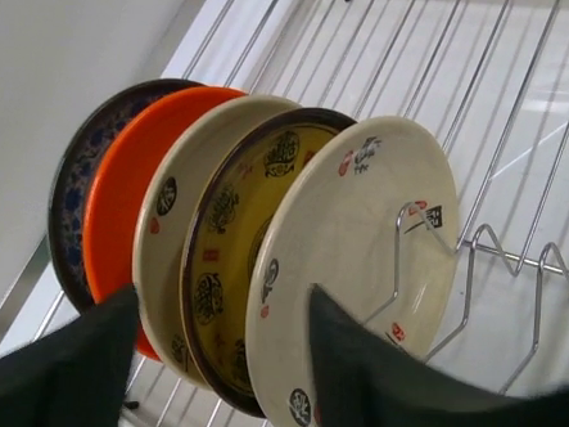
TCP to the yellow-gold plate at (242, 196) along tool axis: 7.6 centimeters
TCP to the dish rack at (524, 71) along tool axis: 21.7 centimeters
TCP to the dark plate at (87, 148) along tool axis: 10.3 centimeters
TCP to the pale plate at (330, 237) along tool axis: 5.5 centimeters
TCP to the orange plate at (125, 174) along tool axis: 8.6 centimeters
required lateral move for the dark plate at (87, 148): Left
L/R of the pale plate at (330, 237) w.r.t. gripper: Right
